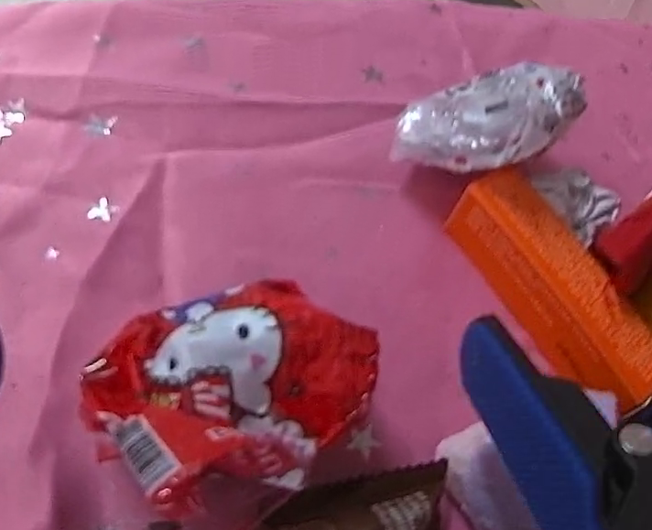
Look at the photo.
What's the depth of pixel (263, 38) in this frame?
23.0 centimeters
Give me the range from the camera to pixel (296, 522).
12.3 centimeters
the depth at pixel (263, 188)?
18.7 centimeters
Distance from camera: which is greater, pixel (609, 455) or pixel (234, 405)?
Pixel (234, 405)
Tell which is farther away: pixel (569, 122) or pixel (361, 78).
Pixel (361, 78)
